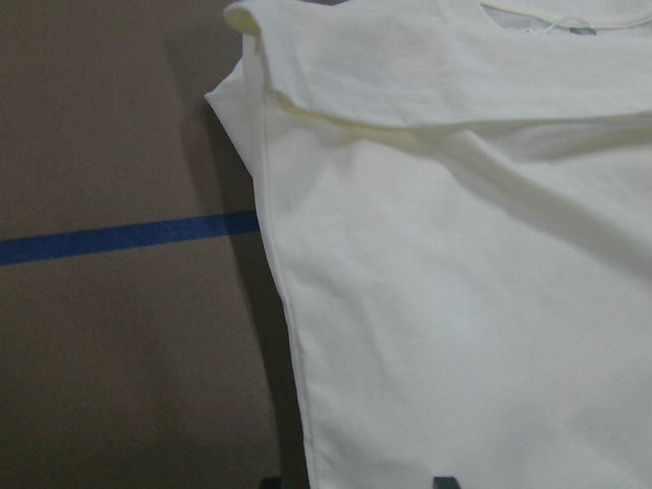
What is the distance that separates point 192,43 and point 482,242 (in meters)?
0.169

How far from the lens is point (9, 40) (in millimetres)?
208

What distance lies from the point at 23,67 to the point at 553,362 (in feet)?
0.872

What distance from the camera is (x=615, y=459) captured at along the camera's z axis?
0.199 metres

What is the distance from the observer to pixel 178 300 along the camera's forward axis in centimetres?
18.6

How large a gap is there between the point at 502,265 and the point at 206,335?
13.6 centimetres

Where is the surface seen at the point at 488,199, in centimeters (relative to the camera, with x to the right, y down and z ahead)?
(8.0, -2.4, 23.4)

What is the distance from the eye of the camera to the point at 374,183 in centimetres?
21.9

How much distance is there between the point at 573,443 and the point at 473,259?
87mm

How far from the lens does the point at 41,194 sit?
188 mm

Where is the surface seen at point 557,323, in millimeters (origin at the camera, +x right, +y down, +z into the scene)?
(106, 35, 217)

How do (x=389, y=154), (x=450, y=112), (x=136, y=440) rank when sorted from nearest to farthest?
(x=136, y=440) → (x=389, y=154) → (x=450, y=112)

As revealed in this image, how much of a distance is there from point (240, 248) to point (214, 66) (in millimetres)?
94

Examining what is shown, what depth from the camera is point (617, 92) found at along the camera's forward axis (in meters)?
0.290

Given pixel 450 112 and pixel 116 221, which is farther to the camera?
pixel 450 112

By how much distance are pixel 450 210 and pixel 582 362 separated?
90 millimetres

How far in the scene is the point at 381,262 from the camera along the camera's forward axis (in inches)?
8.07

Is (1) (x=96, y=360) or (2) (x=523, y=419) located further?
(2) (x=523, y=419)

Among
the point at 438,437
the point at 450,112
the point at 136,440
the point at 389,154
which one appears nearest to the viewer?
the point at 136,440

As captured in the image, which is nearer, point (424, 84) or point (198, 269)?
point (198, 269)

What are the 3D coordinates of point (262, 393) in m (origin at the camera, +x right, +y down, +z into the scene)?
(-0.025, 0.056, 0.181)

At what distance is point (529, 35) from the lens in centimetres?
28.4

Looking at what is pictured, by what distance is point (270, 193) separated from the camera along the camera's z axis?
0.205 metres
